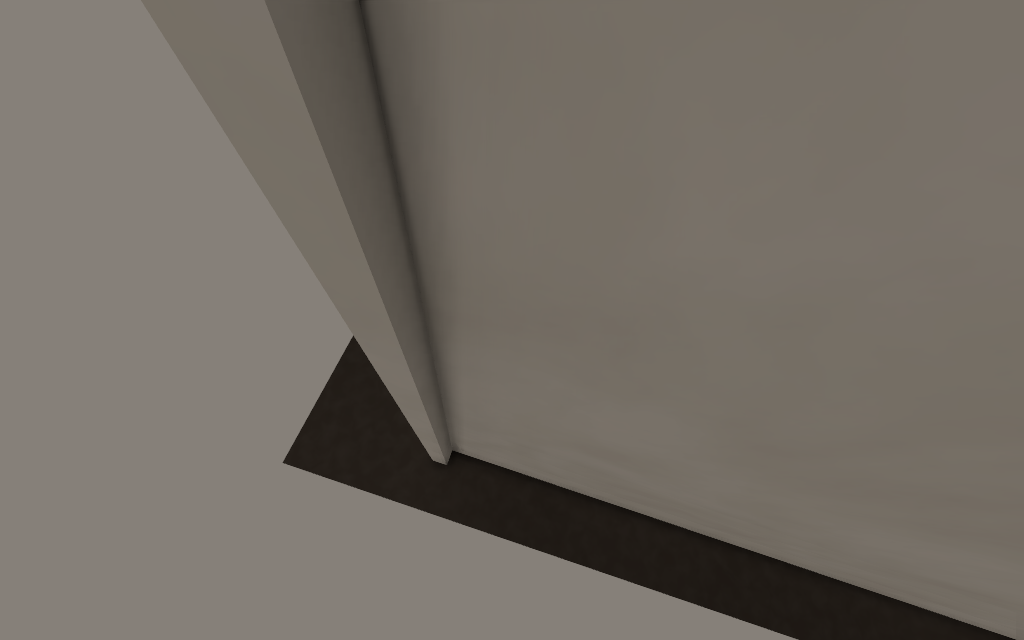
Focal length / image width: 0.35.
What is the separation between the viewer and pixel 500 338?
0.397 metres

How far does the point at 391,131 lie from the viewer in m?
0.207

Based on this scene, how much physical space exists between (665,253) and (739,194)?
0.053 metres

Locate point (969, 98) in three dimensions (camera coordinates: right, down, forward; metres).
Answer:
(0.150, -0.073, 0.125)

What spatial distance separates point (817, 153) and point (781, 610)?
1.596 meters

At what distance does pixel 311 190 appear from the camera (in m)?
0.189

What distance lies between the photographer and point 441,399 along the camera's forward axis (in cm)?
70.4

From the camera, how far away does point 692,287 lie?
0.798ft

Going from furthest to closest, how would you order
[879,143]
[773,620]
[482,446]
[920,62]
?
1. [773,620]
2. [482,446]
3. [879,143]
4. [920,62]

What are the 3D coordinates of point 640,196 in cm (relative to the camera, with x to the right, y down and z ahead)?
(6.6, -6.3, 19.6)

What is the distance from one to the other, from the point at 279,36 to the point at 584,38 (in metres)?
0.105

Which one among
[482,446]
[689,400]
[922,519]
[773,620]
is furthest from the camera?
[773,620]

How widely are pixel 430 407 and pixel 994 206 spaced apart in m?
0.596

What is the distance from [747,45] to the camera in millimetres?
130

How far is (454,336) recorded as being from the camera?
0.428 metres

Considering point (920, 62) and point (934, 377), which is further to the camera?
point (934, 377)

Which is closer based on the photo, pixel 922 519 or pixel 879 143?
pixel 879 143

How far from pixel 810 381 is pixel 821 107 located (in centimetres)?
23.3

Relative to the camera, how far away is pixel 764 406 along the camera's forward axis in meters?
0.354

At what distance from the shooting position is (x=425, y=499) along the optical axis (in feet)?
4.004

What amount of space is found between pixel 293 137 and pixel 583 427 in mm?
534

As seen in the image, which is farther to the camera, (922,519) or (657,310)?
(922,519)

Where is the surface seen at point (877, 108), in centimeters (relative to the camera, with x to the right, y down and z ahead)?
(12.9, -7.5, 13.5)
